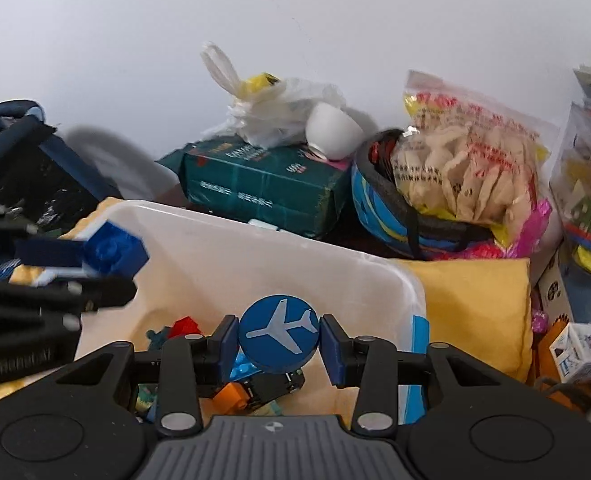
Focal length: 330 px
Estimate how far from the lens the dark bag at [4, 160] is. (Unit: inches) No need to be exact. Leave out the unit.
16
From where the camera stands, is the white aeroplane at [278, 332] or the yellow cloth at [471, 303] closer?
white aeroplane
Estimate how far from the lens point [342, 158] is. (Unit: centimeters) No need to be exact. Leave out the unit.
52
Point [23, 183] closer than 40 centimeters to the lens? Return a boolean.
False
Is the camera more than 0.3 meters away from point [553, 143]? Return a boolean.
True
